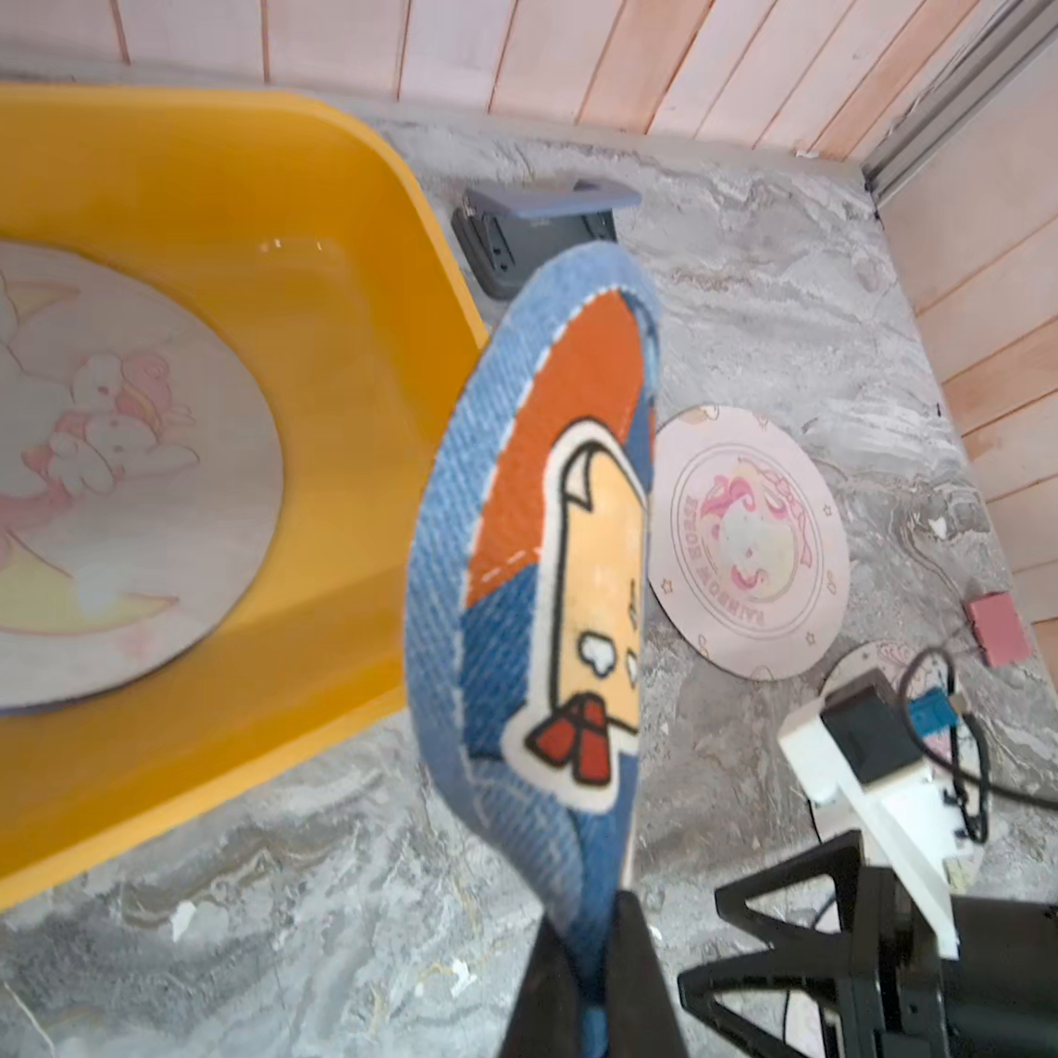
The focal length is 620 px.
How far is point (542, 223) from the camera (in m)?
0.374
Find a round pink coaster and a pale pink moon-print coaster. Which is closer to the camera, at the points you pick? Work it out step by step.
Round pink coaster: at (751, 544), depth ~ 40.9 cm
Pale pink moon-print coaster: at (0, 472), depth ~ 23.3 cm
Comparison: 23.3 < 40.9
Closer: pale pink moon-print coaster
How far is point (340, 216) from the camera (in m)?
0.312
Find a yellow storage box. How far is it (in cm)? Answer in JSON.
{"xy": [128, 126], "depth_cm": 24.5}
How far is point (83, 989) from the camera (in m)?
0.227
